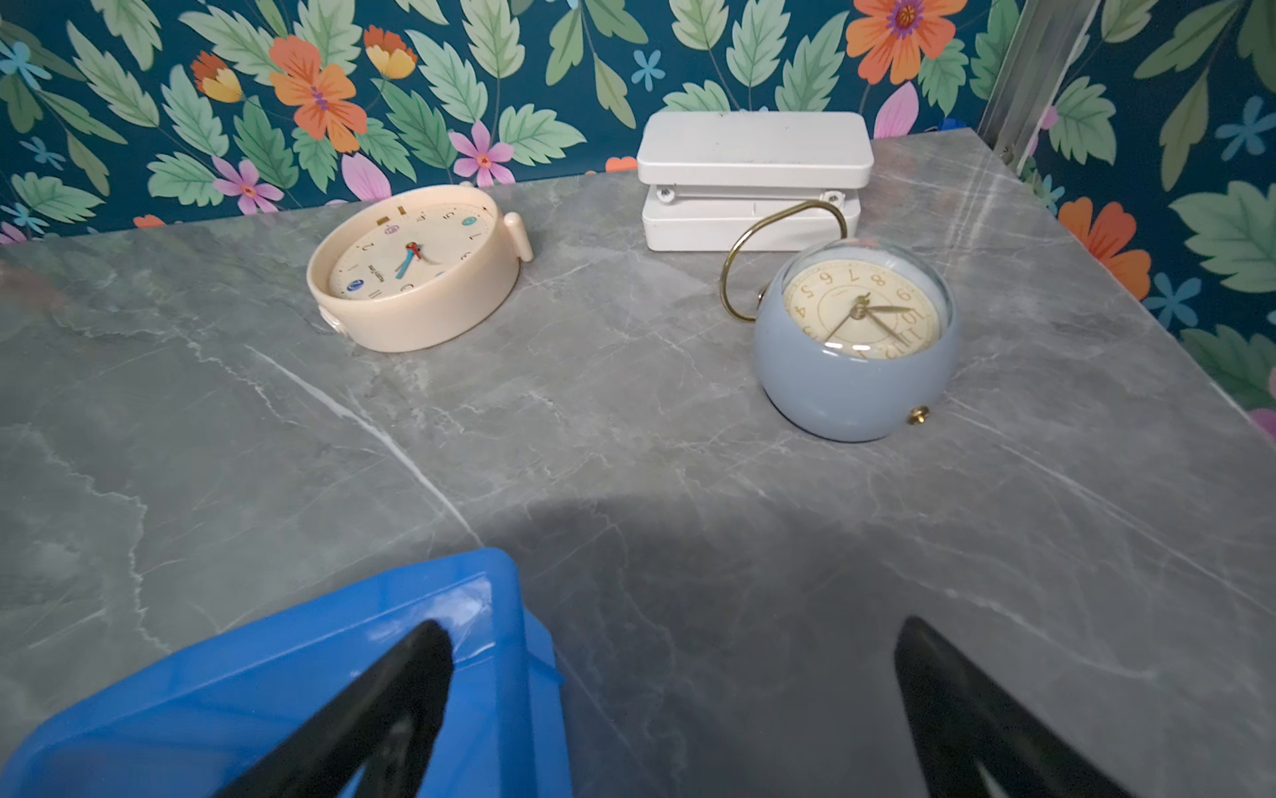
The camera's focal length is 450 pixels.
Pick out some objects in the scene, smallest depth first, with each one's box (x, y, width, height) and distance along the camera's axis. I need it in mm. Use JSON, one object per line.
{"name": "blue plastic bin", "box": [0, 549, 571, 249], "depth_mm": 131}
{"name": "blue round alarm clock", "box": [719, 200, 241, 242], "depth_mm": 184}
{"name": "white plastic box", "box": [637, 111, 236, 140], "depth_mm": 262}
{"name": "beige round clock", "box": [307, 186, 226, 166], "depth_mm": 281}

